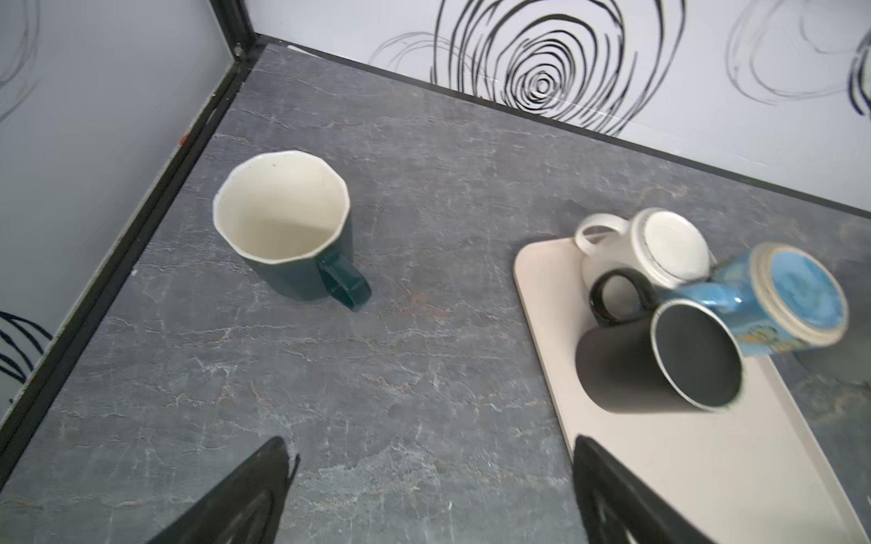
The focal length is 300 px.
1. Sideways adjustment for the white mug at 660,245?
right by 21.5 centimeters
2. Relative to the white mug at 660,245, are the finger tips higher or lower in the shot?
lower
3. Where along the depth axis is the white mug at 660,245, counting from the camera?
roughly 28.1 centimeters
